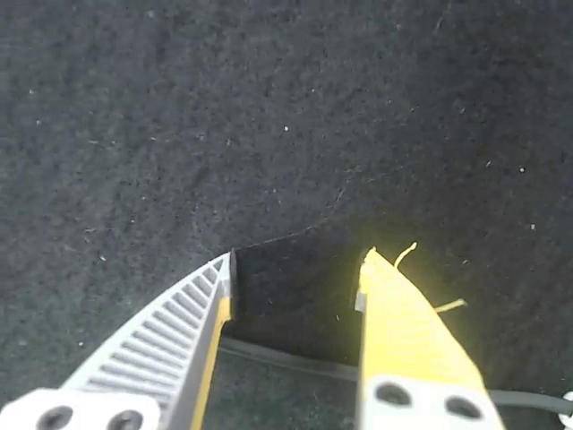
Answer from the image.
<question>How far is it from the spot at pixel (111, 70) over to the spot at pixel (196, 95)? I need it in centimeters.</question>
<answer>2.3</answer>
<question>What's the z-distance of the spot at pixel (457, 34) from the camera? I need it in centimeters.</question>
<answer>11.4</answer>
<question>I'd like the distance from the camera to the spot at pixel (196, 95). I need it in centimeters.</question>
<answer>11.2</answer>
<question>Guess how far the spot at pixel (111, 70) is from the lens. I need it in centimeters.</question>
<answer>11.0</answer>
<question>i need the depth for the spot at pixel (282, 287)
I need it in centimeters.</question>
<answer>12.2</answer>
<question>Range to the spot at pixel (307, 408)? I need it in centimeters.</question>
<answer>13.0</answer>
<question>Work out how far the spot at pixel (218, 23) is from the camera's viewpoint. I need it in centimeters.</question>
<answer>11.0</answer>
